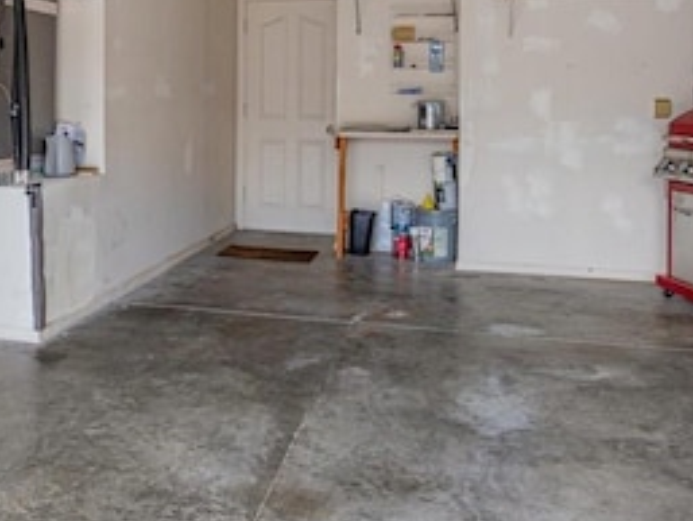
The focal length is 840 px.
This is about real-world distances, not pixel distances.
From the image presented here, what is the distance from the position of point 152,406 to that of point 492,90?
154 inches

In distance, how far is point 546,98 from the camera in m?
6.41

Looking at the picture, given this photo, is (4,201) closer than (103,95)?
Yes

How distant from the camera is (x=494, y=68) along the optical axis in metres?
6.42

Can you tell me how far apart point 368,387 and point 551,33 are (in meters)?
3.54

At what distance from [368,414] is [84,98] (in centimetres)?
267

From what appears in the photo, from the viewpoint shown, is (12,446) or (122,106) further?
(122,106)

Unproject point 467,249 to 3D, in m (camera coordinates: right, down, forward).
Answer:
(0.88, -0.11, 6.69)

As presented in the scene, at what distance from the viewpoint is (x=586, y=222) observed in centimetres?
650

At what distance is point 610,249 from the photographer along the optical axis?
650 cm

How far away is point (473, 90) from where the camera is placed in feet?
21.2

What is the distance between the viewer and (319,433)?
11.2 ft

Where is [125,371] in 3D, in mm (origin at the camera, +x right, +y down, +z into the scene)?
(-1057, 520, 3995)

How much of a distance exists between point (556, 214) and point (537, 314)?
1.35 metres

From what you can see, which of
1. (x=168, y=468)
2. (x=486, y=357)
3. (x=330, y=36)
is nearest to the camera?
(x=168, y=468)

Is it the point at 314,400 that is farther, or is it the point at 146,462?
the point at 314,400

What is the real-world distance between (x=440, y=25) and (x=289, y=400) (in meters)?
4.25

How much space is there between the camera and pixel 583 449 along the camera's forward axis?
342 cm

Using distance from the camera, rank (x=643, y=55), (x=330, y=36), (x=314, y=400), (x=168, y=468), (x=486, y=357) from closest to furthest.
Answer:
1. (x=168, y=468)
2. (x=314, y=400)
3. (x=486, y=357)
4. (x=643, y=55)
5. (x=330, y=36)

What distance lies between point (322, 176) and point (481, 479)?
5145 mm

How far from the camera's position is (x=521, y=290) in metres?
6.06

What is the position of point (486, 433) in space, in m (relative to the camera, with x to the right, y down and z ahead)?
(0.51, 0.64, 3.51)

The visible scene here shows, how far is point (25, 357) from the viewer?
4.10 m
